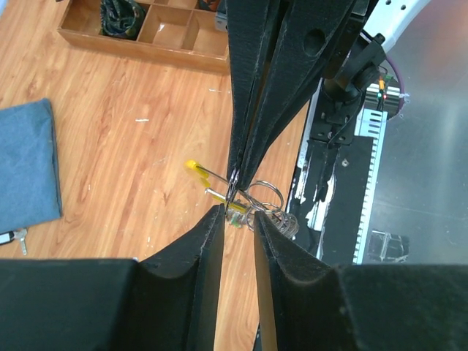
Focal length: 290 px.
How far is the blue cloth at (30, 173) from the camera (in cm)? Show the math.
Physical size ≈ 23.2 cm
Edges: (30, 103), (30, 225)
Size in the image = 225 - 103 = 122 px
Depth = focal length * physical size / size in the image = 290 * 23.2 / 122 = 55.1 cm
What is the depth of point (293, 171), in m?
0.485
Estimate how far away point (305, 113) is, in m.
0.504
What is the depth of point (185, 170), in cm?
50.7
